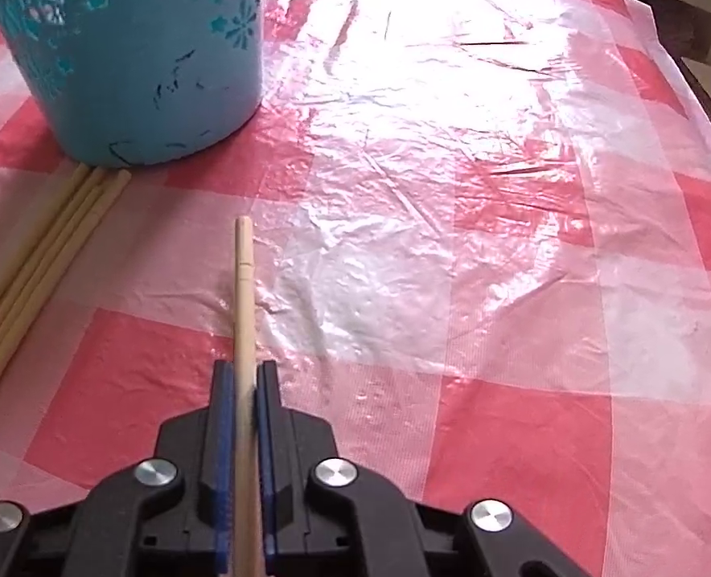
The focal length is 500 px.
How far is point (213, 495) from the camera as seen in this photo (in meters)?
0.076

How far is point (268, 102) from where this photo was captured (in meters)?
0.209

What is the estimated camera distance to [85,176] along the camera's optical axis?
0.180 metres

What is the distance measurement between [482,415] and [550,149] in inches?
4.87

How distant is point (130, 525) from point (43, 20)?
149 mm

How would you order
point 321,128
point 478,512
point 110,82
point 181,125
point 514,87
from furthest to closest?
point 514,87 > point 321,128 > point 181,125 > point 110,82 > point 478,512

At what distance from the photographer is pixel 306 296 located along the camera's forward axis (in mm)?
154

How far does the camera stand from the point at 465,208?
178 millimetres

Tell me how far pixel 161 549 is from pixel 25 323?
11.2 centimetres

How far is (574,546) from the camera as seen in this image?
11.2 centimetres

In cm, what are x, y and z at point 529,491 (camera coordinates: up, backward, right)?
(-5.5, -12.2, 5.0)

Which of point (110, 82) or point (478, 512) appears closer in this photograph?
point (478, 512)

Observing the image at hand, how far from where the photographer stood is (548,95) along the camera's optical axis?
0.221 m

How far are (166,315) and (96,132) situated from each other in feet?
0.260

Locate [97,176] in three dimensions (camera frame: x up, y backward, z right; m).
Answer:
(0.046, -0.178, -0.104)

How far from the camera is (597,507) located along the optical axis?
11.8 centimetres

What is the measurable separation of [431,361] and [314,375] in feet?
0.112

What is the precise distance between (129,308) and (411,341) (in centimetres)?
9.0

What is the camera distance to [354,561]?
6.8 cm

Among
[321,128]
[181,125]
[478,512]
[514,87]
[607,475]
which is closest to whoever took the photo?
[478,512]

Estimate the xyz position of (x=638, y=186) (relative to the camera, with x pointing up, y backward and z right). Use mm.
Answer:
(41, -189, 127)

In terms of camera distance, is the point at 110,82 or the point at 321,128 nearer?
the point at 110,82
